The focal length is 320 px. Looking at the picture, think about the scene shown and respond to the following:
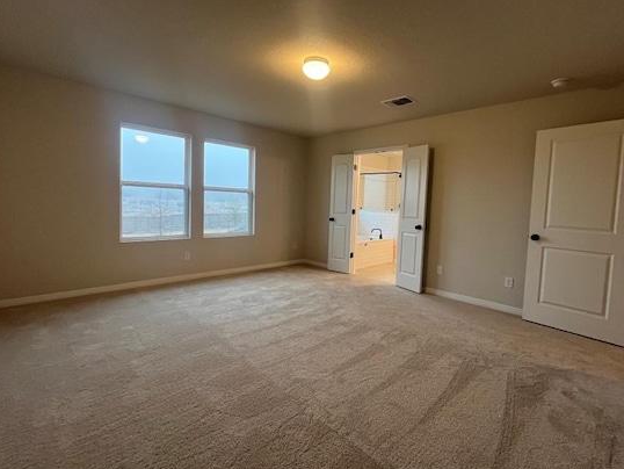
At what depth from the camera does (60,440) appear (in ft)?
5.55

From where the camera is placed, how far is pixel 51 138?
364 cm

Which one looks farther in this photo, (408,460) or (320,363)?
(320,363)

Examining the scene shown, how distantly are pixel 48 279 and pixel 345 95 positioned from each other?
391 cm

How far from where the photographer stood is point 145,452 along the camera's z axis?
1618 mm

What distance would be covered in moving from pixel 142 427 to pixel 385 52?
3.01 m

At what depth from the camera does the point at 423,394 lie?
82.1 inches

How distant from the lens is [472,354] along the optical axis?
8.64ft

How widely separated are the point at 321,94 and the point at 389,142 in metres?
1.62

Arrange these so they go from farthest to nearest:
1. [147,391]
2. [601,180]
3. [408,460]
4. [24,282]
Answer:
[24,282] > [601,180] > [147,391] > [408,460]

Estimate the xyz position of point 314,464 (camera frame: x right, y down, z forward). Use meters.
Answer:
(0.02, 1.05, 1.53)

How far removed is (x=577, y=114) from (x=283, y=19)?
308cm

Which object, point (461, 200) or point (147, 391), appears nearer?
point (147, 391)

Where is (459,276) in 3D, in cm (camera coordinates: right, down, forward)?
(194, 54, 416)

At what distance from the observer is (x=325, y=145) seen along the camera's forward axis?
19.3ft

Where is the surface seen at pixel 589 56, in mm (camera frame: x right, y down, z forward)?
(2224, -1425, 2430)

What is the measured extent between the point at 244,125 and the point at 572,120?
171 inches

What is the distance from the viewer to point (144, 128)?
4257 mm

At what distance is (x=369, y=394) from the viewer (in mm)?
2082

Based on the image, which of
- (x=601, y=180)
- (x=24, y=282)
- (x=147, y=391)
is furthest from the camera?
(x=24, y=282)

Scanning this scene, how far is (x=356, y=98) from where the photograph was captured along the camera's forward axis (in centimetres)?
373

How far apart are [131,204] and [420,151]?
3902mm

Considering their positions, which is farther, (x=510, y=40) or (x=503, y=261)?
(x=503, y=261)
